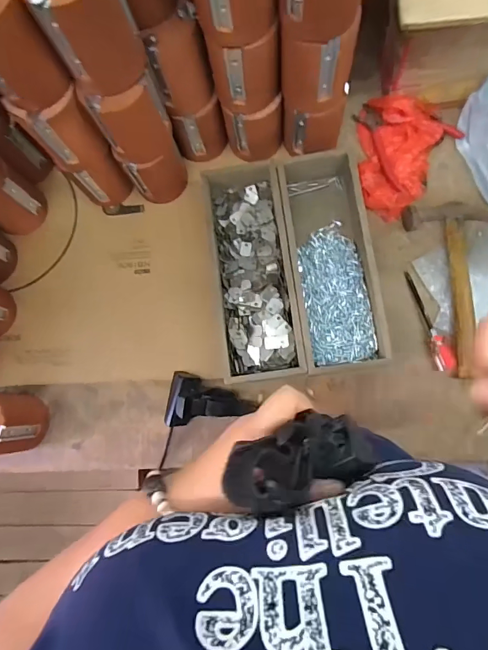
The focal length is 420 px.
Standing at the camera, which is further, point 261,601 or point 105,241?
point 105,241

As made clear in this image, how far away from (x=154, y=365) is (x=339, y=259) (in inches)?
11.46

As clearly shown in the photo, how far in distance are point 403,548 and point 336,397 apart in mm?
387

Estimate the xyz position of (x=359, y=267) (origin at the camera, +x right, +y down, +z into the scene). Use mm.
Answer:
(151, -75, 553)

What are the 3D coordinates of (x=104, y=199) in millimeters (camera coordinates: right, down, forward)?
(-207, -185, 616)

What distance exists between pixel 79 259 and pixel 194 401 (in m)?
0.273

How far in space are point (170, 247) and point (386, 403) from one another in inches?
14.54

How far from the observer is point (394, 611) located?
16.2 centimetres

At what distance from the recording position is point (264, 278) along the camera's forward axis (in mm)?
559

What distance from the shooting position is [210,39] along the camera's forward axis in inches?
16.95

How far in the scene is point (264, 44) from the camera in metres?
0.428

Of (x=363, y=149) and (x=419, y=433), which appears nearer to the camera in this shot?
(x=419, y=433)

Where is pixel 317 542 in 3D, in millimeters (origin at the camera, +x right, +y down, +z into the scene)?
(34, 100, 193)

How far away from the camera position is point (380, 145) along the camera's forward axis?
61.1 centimetres

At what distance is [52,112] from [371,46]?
17.49 inches

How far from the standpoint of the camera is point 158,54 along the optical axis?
0.443 meters

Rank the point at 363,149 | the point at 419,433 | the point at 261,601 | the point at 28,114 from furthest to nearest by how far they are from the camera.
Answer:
1. the point at 363,149
2. the point at 419,433
3. the point at 28,114
4. the point at 261,601

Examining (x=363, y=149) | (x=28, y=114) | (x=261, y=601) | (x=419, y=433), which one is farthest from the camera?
(x=363, y=149)

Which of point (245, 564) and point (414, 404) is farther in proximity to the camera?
point (414, 404)

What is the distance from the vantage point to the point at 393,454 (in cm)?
40.3

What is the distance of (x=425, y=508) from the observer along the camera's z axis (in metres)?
0.200

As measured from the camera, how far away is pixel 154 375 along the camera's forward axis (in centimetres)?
58.3

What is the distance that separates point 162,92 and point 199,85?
1.71 inches
